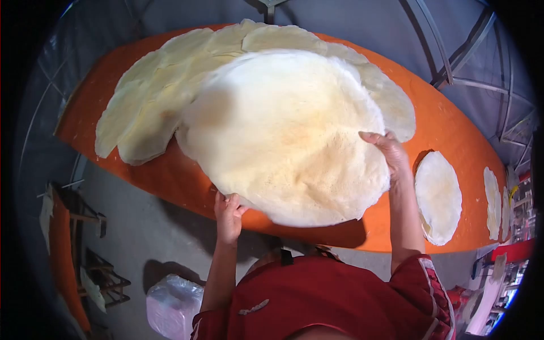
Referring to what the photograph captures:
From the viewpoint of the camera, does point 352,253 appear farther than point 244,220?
Yes

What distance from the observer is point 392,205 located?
0.287m

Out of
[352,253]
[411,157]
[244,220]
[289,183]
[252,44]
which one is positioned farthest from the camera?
[352,253]

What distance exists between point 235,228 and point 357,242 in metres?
0.349

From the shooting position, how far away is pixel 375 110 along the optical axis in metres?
0.252

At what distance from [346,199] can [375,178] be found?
0.067m

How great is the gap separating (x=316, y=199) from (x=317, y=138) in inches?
4.45

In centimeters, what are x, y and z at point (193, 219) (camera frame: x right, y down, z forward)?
(-56.0, 32.4, 101.1)

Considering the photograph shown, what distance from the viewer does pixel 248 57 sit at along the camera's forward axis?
17.0 cm

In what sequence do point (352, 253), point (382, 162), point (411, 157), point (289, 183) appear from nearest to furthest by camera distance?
point (382, 162) < point (289, 183) < point (411, 157) < point (352, 253)

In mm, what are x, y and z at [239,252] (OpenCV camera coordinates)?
(-285, 599, 1145)

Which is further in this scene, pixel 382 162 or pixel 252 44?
pixel 252 44

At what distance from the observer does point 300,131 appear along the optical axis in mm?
278

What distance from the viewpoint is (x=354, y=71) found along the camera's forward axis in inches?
8.56

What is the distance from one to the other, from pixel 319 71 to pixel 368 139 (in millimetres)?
146

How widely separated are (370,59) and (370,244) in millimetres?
831

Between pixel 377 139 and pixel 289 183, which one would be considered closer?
pixel 377 139

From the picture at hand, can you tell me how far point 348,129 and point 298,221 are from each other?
22.3 cm

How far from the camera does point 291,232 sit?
17.17 inches

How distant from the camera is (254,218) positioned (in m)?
0.444

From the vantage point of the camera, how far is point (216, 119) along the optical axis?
0.224 meters

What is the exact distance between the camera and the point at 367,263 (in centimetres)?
105.3

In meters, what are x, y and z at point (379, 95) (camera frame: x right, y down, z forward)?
(0.417, -0.312, 0.589)
